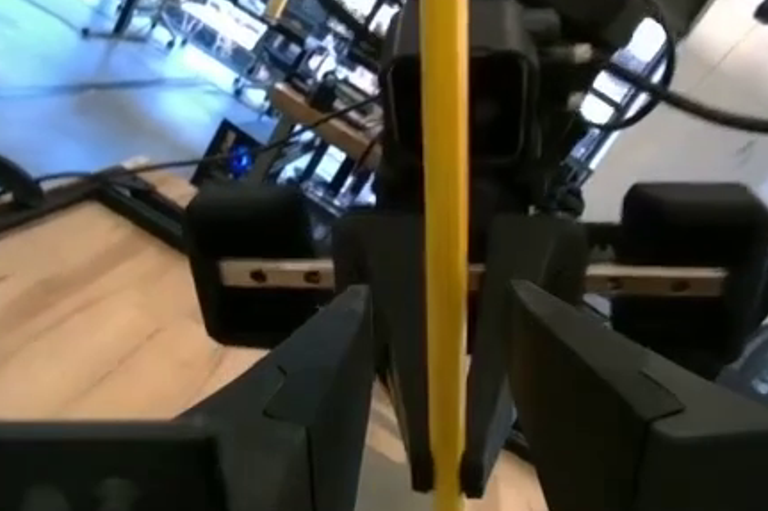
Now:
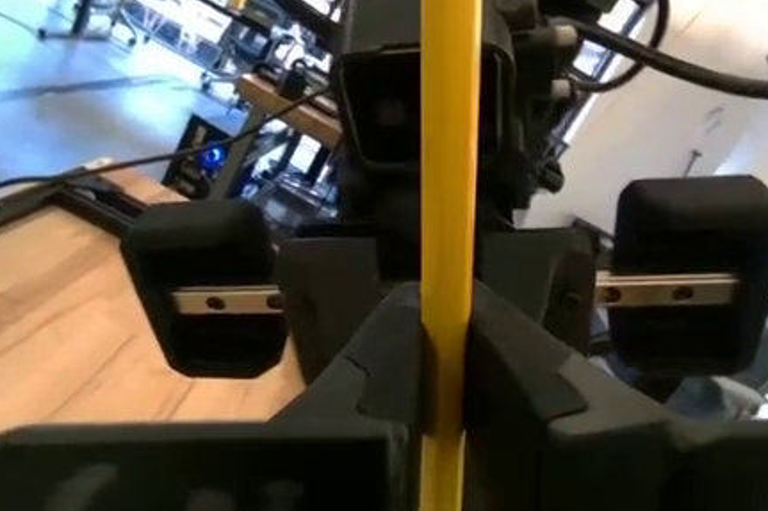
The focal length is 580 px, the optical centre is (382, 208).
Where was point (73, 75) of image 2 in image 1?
[112, 74]
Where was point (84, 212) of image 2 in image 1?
[119, 208]
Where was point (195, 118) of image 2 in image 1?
[225, 123]
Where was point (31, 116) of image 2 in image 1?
[70, 111]
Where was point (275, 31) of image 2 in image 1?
[309, 41]
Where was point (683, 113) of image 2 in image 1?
[713, 146]
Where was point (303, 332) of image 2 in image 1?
moved
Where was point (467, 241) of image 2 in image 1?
moved
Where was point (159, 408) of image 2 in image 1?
[180, 397]
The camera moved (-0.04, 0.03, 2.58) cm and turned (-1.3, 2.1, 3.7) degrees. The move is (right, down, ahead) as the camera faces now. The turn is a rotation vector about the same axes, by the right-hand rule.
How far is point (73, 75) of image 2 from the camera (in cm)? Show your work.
Match in image 1: (112, 74)
Lens distortion: small
With the camera's turn undone = (112, 74) rotated by (1.3, -2.1, -3.7) degrees = (75, 76)
Disparity in x = 75 - 73 = 2 px, too small to triangulate
Depth by eye ≈ 375.9 cm
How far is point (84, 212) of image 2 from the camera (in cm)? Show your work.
Match in image 1: (119, 208)
Lens distortion: small
With the camera's turn undone = (119, 208) rotated by (1.3, -2.1, -3.7) degrees = (93, 213)
Disparity in x = 93 - 84 = 9 px, too small to triangulate
Depth by eye ≈ 67.0 cm
